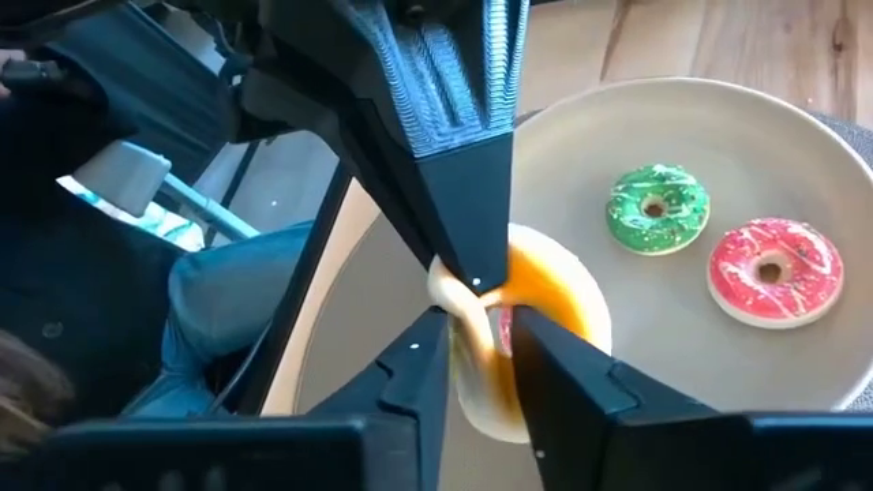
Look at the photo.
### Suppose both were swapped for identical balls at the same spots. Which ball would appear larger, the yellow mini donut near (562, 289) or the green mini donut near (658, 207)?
the yellow mini donut

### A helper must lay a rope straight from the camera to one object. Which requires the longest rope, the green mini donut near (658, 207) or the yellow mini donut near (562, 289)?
the green mini donut

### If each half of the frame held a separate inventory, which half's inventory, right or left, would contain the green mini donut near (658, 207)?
right

